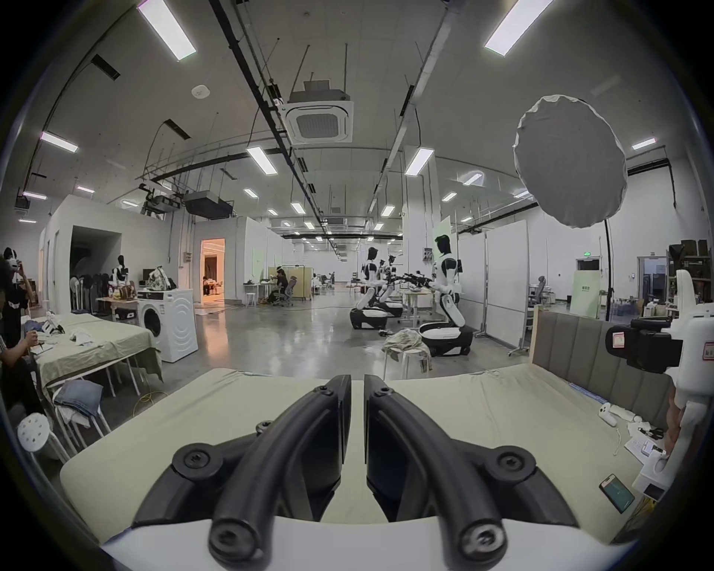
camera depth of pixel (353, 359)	2.5m.
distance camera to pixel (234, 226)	6.4m.
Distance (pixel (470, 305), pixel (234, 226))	7.4m.
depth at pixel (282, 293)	7.0m.
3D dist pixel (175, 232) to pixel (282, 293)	4.5m.
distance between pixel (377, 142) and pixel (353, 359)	6.2m.
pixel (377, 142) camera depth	5.6m.
